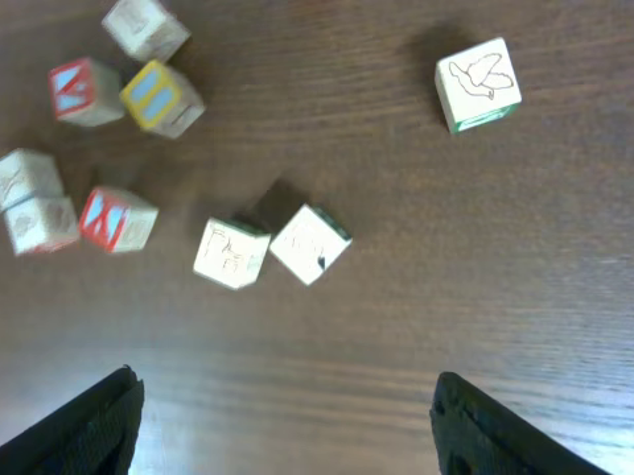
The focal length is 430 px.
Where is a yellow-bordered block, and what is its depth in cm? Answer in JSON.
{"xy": [160, 98], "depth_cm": 24.3}
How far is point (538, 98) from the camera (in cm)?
21.6
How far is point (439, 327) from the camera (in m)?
0.235
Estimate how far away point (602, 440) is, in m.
0.214
